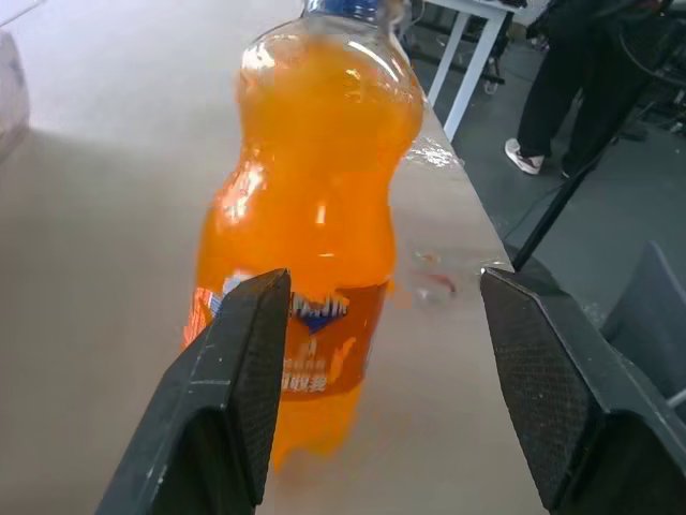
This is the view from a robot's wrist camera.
(1) whats closer to the camera the surface at 321,75 or the surface at 593,453
a. the surface at 593,453
b. the surface at 321,75
Solution: a
(2) What distance is the surface at 303,119 from the camera at?
a. 11 centimeters
b. 20 centimeters
Solution: a
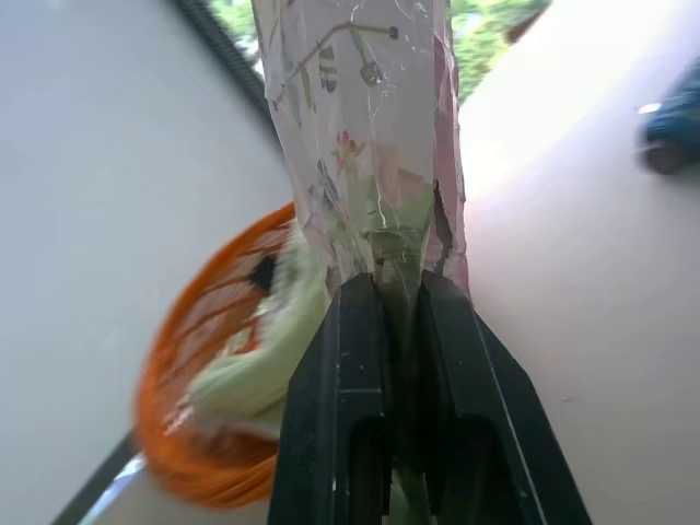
(3) What distance is the surface at 497,353 from the camera at?
a. 24 centimeters
b. 47 centimeters
c. 13 centimeters
d. 7 centimeters
Solution: d
